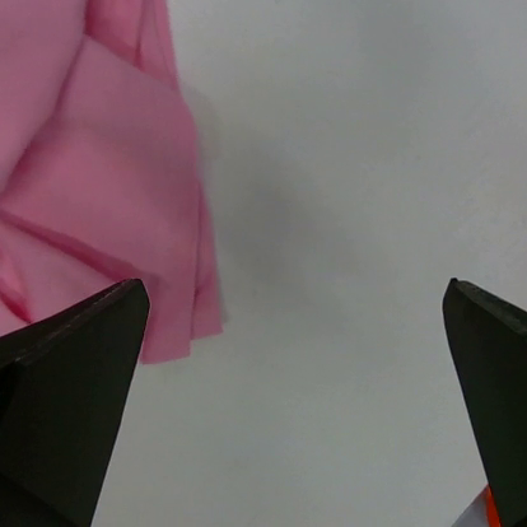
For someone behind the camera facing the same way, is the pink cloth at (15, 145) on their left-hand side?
yes
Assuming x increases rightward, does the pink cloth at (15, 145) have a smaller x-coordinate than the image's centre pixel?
yes
